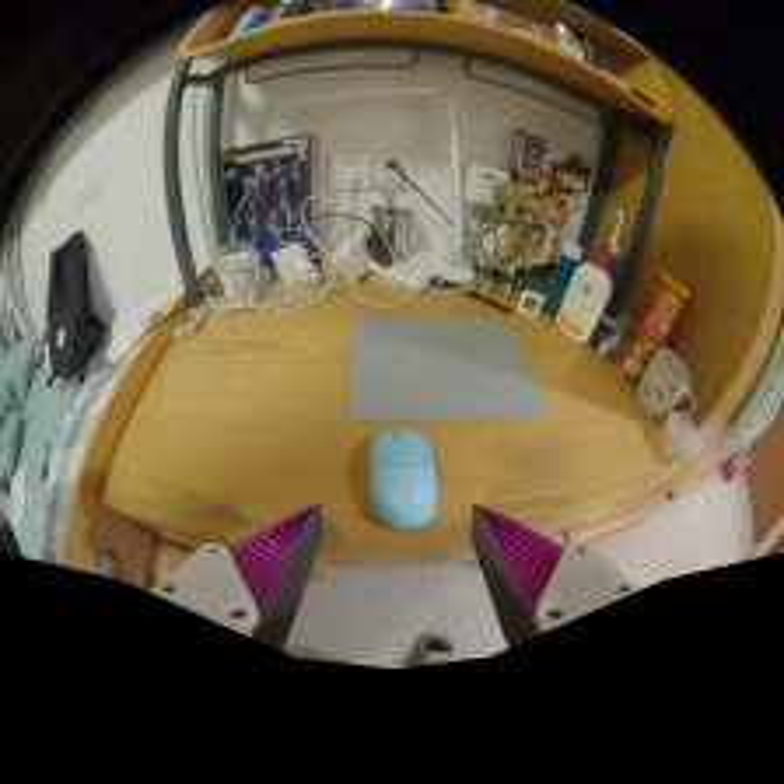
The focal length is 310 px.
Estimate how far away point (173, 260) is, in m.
0.620
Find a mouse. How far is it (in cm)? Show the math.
Pixel: (404, 484)
Endpoints: (372, 479), (435, 479)
Apparent size = 435 - 372 = 63 px
Physical size: about 5.8 cm
Depth = focal length * physical size / apparent size = 310 * 5.8 / 63 = 28.5 cm
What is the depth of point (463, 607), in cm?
82.1
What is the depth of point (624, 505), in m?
0.281
